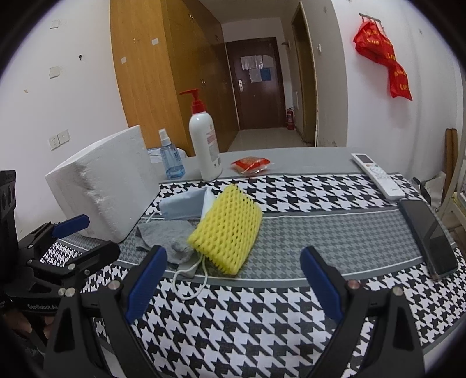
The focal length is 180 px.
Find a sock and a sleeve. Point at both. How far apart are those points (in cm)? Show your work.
Sock: pixel (166, 235), depth ~ 23.5 cm
Sleeve: pixel (227, 230), depth ~ 19.7 cm
Gap across the image ~ 9.0 cm
Depth gap = 23.5 - 19.7 = 3.8 cm
Distance = sqrt(gap across the image**2 + depth gap**2) = sqrt(9.0**2 + 3.8**2) = 9.8 cm
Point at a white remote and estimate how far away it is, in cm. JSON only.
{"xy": [376, 174], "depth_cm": 27.1}
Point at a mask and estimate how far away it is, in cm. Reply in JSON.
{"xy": [183, 206], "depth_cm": 26.3}
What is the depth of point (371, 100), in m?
0.835
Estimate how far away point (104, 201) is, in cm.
22.2
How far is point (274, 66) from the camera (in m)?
2.803
